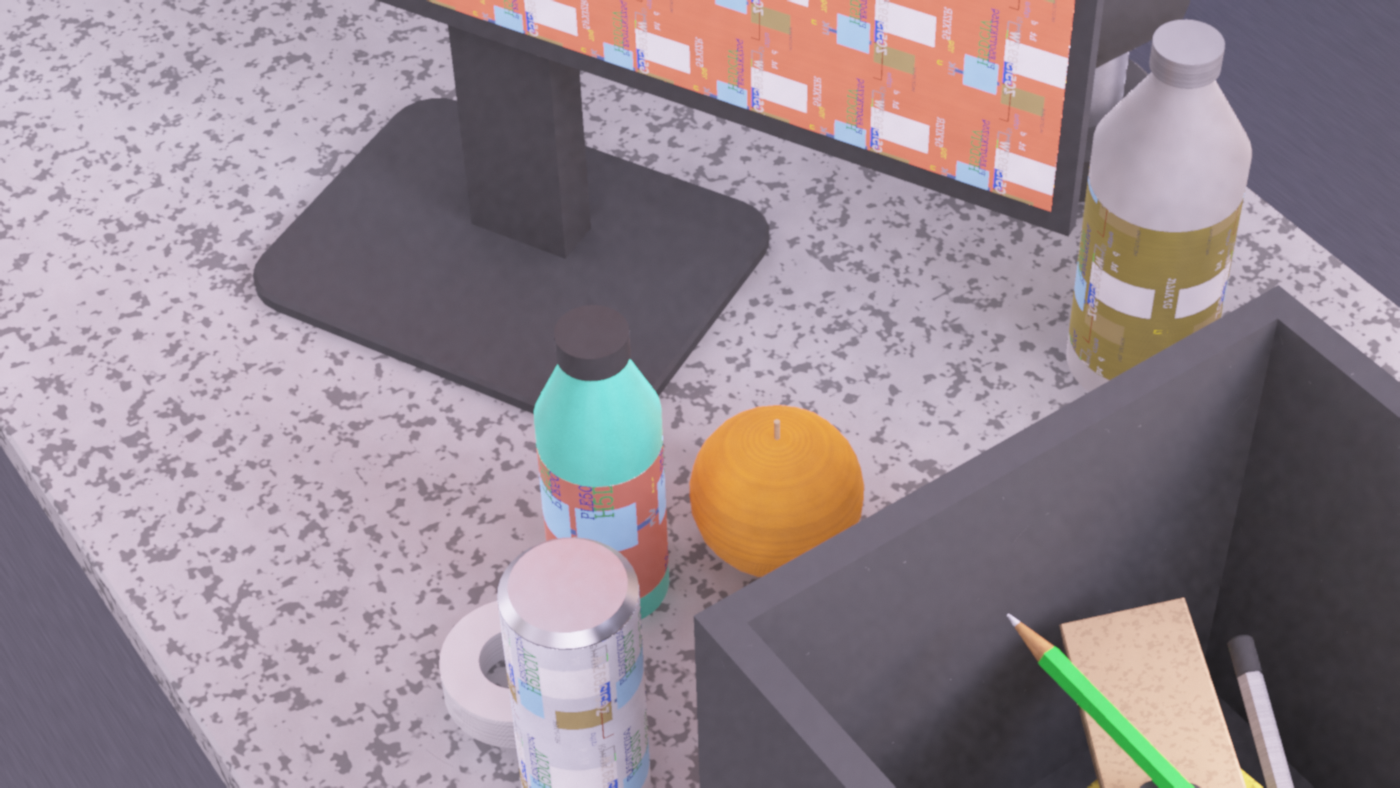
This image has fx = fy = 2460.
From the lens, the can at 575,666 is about 912 millimetres away.
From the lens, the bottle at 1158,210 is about 1063 millimetres away.
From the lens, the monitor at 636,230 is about 1231 millimetres away.
